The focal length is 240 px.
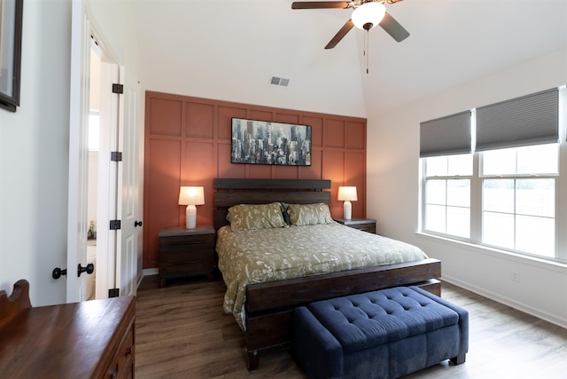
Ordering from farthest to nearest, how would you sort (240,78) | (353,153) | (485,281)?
(353,153)
(240,78)
(485,281)

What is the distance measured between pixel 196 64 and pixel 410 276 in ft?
12.5

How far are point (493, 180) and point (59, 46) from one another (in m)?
4.22

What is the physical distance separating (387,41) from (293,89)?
1.51 m

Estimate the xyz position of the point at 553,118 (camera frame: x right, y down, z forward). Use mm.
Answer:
(2726, -716, 2408)

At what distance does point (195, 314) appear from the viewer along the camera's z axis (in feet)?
8.04

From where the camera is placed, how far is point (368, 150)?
16.0 ft

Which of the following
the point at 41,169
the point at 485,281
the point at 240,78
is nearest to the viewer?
the point at 41,169

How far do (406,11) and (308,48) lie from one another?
4.22ft

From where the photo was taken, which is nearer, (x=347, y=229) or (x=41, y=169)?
(x=41, y=169)

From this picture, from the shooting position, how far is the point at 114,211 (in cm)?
208

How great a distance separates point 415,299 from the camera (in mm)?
1909

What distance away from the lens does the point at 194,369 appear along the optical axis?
1726 mm

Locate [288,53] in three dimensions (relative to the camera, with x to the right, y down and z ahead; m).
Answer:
(0.07, -2.03, 3.56)

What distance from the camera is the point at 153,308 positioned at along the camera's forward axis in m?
2.55

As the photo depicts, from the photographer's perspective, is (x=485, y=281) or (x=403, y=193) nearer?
(x=485, y=281)

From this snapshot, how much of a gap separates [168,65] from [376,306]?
3876 mm

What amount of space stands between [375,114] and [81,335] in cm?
501

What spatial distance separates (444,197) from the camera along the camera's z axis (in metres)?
3.59

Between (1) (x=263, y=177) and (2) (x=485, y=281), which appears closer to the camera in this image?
(2) (x=485, y=281)

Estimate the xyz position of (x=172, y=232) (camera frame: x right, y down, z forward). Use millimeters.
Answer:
(-1460, 558, 3129)

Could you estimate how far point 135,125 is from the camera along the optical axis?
8.68 feet

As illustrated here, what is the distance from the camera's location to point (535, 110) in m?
2.54
